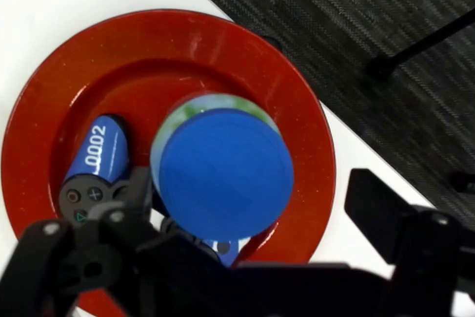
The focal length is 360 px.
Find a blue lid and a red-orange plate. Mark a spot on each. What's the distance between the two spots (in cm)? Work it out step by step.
Blue lid: pixel (226, 163), depth ~ 15.5 cm
Red-orange plate: pixel (152, 57), depth ~ 27.0 cm
Difference across the image ~ 8.5 cm
Depth difference = 27.0 - 15.5 = 11.5 cm
Total distance = sqrt(difference across the image**2 + depth difference**2) = sqrt(8.5**2 + 11.5**2) = 14.3 cm
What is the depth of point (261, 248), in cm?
28.8
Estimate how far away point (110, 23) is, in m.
0.260
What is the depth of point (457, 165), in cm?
107.3
